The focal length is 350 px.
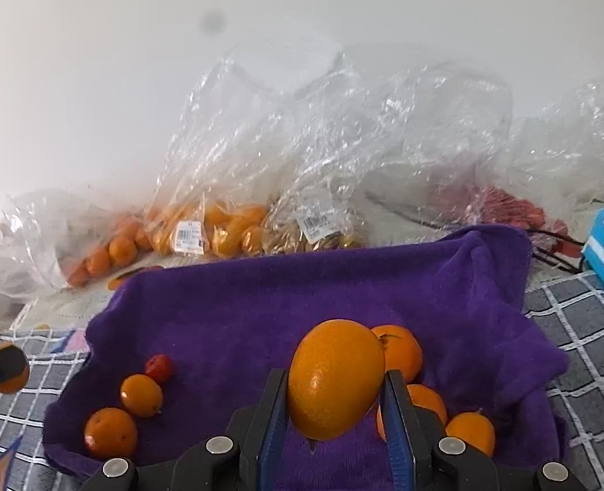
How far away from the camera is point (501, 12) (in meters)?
0.31

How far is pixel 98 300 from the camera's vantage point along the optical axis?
0.38 m

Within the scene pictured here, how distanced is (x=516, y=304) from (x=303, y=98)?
0.994ft

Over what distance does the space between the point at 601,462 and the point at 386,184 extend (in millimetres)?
280

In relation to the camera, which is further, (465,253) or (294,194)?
(294,194)

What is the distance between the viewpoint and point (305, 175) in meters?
0.34

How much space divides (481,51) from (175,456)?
511 mm

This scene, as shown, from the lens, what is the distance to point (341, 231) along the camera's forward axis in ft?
1.13

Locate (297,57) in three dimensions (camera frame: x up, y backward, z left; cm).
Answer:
(22.8, -38.0, 1.0)

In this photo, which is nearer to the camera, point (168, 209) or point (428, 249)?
point (428, 249)

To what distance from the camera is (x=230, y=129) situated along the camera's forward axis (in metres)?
0.38

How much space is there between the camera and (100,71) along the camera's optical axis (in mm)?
397

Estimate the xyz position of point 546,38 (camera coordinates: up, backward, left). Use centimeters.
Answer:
(28.5, -31.1, -30.0)

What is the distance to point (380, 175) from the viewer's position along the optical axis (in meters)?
0.31

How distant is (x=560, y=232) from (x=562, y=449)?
0.809 ft

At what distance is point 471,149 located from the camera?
255 mm

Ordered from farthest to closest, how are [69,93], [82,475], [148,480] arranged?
[69,93]
[82,475]
[148,480]

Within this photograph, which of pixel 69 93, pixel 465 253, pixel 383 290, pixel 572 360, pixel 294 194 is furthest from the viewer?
pixel 69 93

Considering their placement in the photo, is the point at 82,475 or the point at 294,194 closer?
the point at 82,475

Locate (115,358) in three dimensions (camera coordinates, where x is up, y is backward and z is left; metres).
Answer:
(-0.090, -0.258, 0.163)

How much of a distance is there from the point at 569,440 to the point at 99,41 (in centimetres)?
65.0

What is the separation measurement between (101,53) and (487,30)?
50.8 cm

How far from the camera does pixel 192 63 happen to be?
0.39 meters
